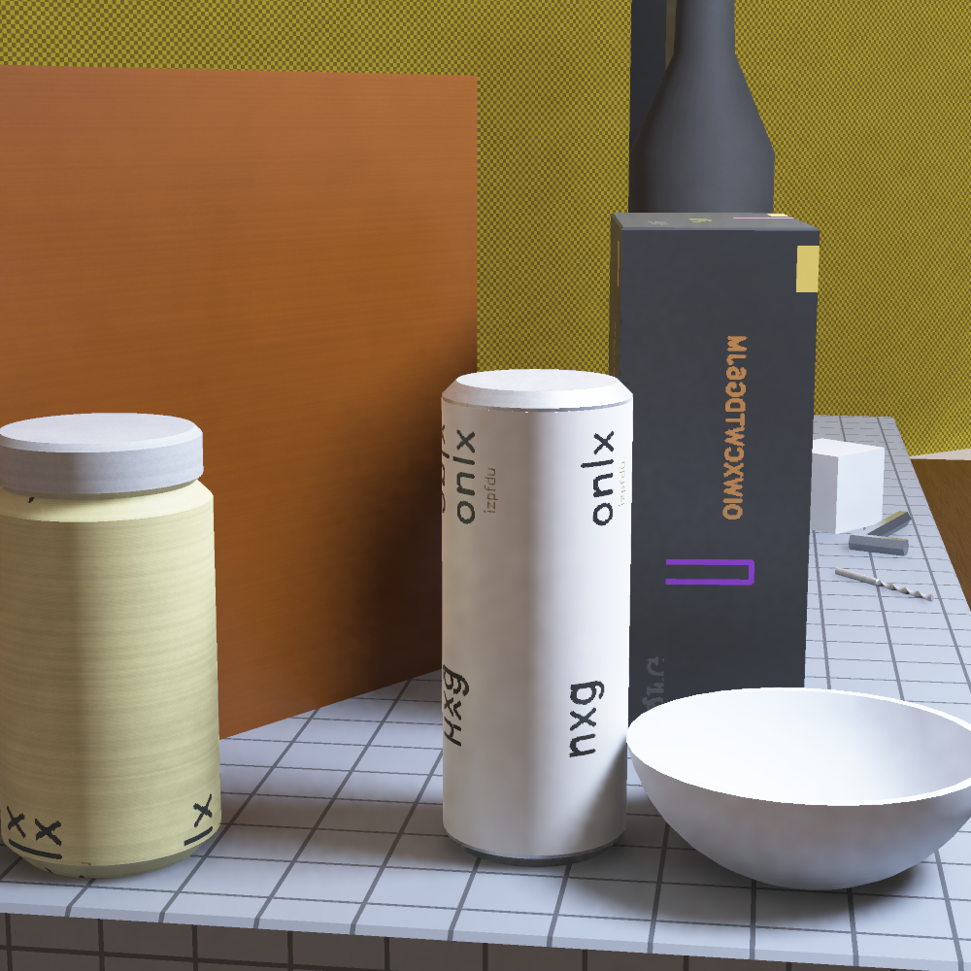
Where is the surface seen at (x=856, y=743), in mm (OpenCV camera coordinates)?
(111, 77, 578)

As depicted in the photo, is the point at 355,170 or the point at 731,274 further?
the point at 355,170

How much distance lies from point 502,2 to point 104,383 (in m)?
3.776

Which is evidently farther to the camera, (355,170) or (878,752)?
(355,170)

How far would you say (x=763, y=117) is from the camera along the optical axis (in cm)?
468.0

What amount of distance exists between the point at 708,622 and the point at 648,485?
5.0 centimetres

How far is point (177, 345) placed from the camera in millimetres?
612

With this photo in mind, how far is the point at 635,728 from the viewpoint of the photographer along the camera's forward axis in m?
0.549

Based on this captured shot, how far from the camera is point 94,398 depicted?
1.937ft

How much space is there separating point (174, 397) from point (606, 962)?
23.3 cm

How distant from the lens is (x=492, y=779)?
533 mm

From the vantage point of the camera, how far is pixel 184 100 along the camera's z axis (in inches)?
23.72

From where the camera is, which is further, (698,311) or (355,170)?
(355,170)

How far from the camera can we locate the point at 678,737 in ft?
1.870

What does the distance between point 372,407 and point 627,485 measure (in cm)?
17.4

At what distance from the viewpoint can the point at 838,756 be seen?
1.899 ft

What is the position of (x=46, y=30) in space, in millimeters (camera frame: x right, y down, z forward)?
(-837, -866, 3677)
